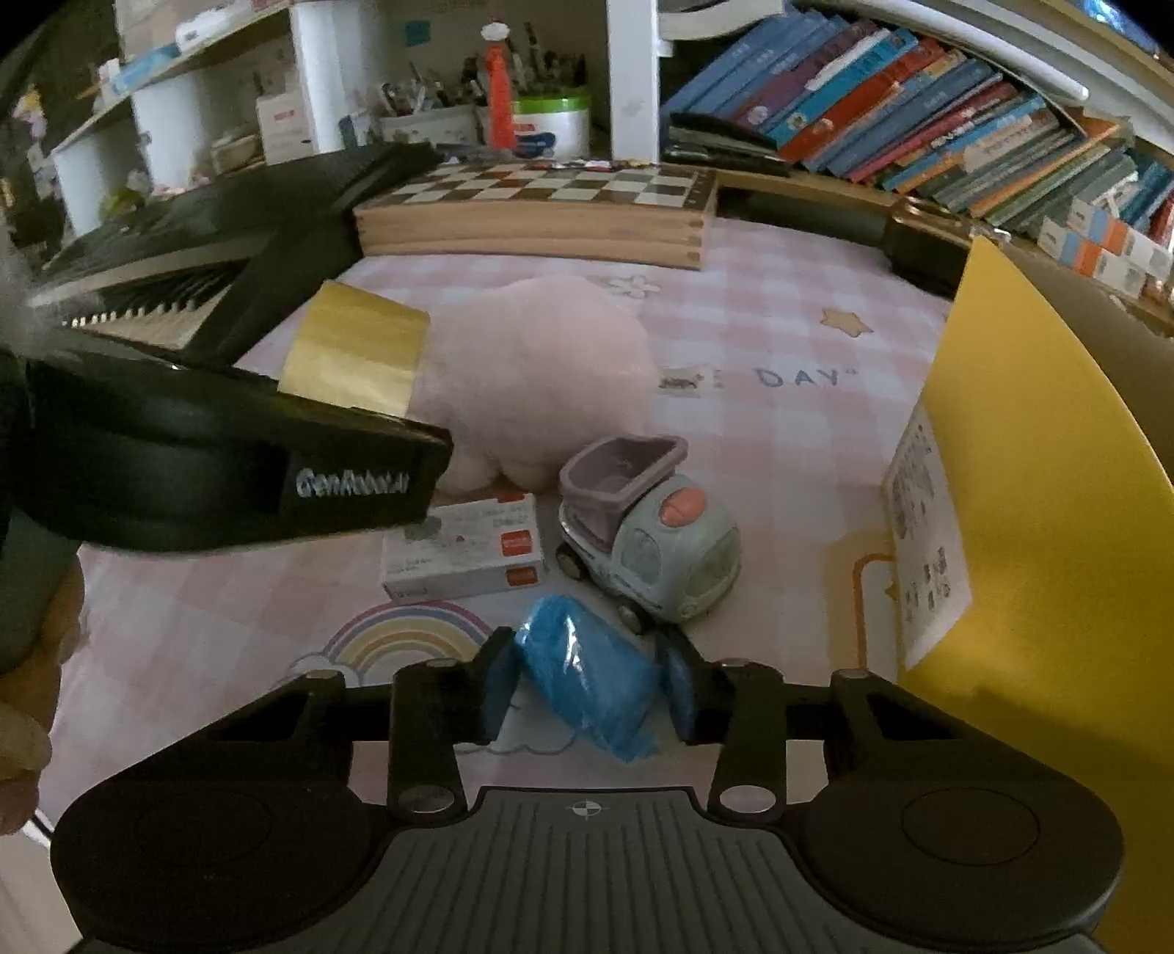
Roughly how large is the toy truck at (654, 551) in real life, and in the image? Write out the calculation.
Physical size ≈ 6.4 cm
Edge pixels: (590, 445), (696, 618)
Size in pixels = √((696 − 590)² + (618 − 445)²) = 203 px
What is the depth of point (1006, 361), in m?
0.11
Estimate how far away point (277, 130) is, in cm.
53.7
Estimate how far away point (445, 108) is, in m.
0.54
